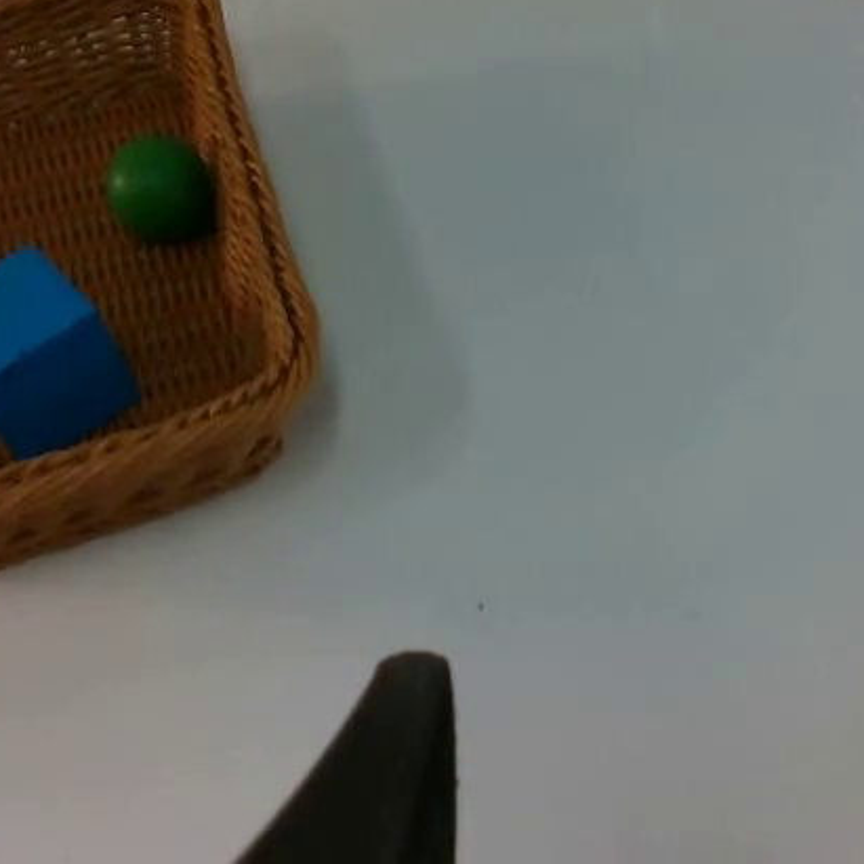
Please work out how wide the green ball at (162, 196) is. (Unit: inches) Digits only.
1.6

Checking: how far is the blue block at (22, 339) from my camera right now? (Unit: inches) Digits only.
17.5

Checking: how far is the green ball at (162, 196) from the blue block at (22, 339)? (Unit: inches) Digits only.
4.2

